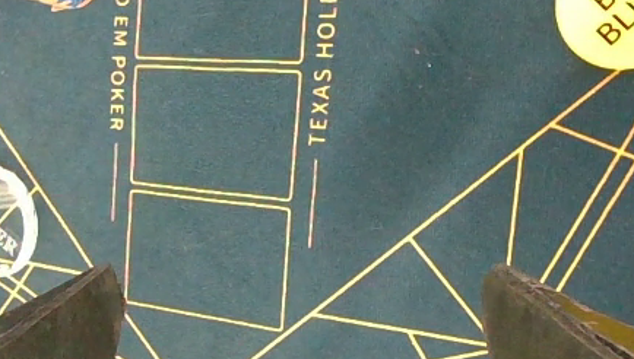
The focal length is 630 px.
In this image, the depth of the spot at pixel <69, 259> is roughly 33.8 centimeters.
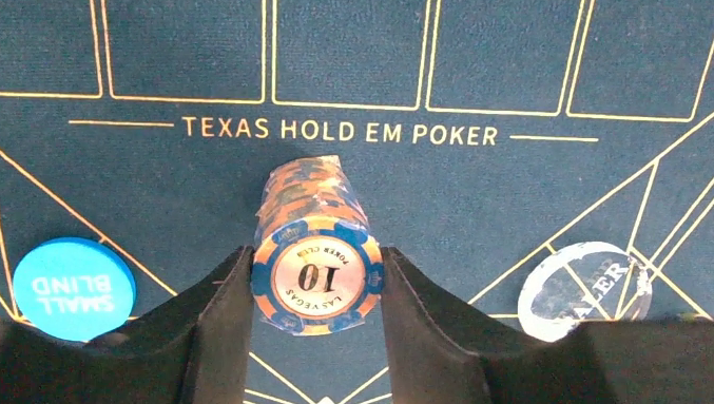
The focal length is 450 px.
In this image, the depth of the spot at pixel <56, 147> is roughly 17.3 centimeters.
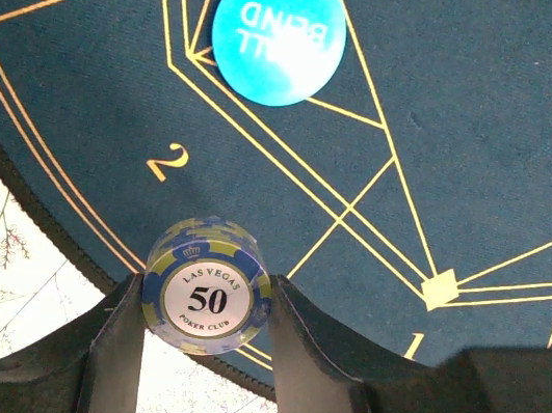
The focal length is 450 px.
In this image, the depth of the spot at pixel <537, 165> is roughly 21.0 centimeters.
